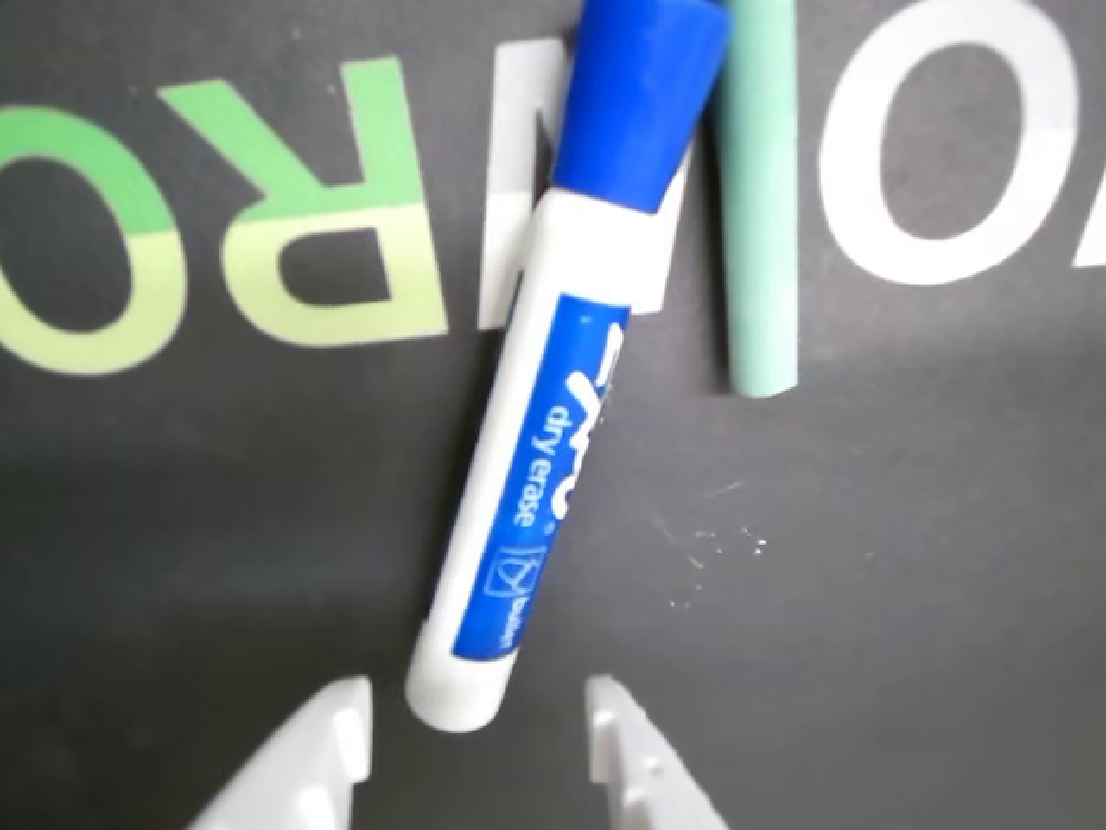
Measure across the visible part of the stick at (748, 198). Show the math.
Real span ≈ 1.0 cm
Opposite edges: (721, 198), (797, 198)
Span in the image = 797 - 721 = 76 px
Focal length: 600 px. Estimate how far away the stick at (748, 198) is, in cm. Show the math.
Depth = focal length · real span / span in the image = 600 · 1.0 / 76 = 7.9 cm
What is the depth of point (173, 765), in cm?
13.4
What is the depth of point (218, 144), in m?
0.085
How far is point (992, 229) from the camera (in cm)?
9.2
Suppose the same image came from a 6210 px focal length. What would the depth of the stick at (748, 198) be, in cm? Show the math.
Depth = focal length · real span / span in the image = 6210 · 1.0 / 76 = 81.7 cm
